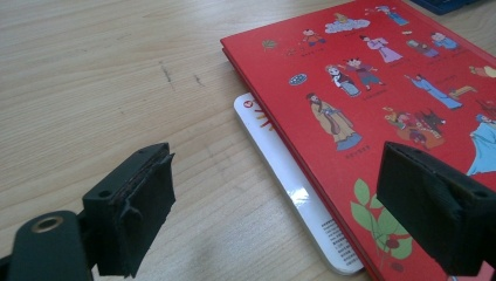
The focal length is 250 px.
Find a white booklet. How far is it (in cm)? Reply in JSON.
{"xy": [332, 245], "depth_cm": 12.7}
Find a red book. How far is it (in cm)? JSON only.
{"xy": [362, 76], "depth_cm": 17.8}
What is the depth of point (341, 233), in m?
0.130
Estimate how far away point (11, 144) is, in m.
0.171
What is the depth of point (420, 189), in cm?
6.7
